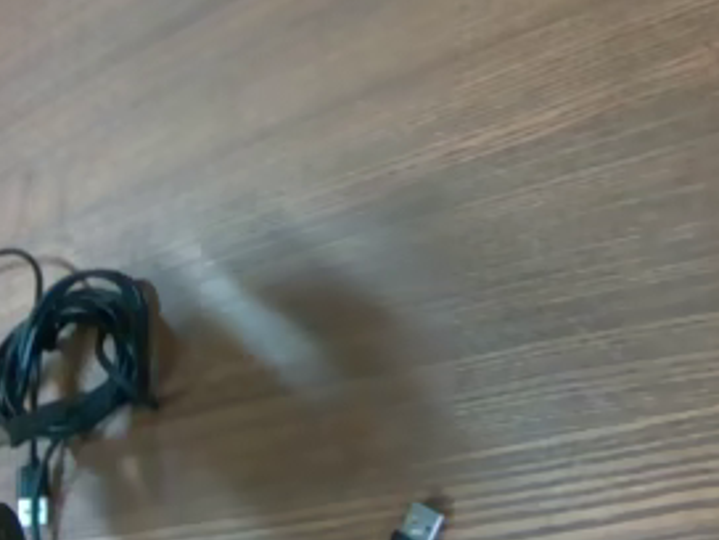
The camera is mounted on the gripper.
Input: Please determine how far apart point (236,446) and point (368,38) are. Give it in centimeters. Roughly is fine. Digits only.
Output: 20
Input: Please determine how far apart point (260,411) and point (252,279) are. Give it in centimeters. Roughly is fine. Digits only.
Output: 6
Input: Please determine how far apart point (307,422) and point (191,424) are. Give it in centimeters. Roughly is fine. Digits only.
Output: 7
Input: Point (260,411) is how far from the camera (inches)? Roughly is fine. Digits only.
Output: 15
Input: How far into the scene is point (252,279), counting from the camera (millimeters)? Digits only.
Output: 401
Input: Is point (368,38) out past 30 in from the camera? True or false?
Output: False.
